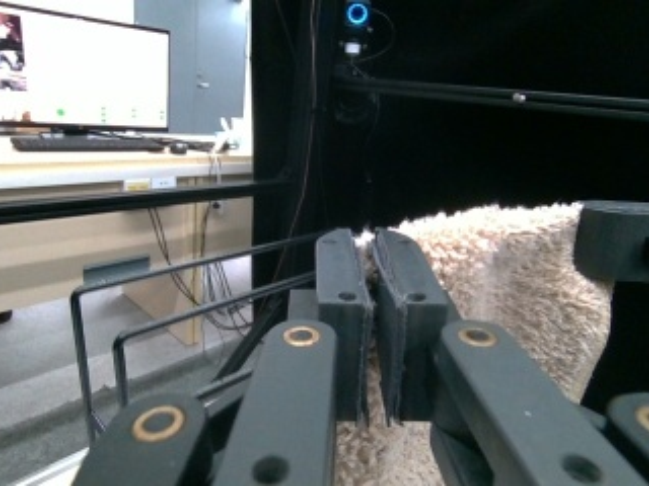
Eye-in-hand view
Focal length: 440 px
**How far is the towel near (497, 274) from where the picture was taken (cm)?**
15.4 cm, roughly.

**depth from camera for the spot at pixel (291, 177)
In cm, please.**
138.6 cm from the camera.

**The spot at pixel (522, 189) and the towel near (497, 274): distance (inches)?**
Straight line: 41.3 in.

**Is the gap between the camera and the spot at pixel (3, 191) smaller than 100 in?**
Yes.

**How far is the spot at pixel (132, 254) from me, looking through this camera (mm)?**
About 1436 mm from the camera.

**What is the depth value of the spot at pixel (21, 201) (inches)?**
34.3 in, roughly.

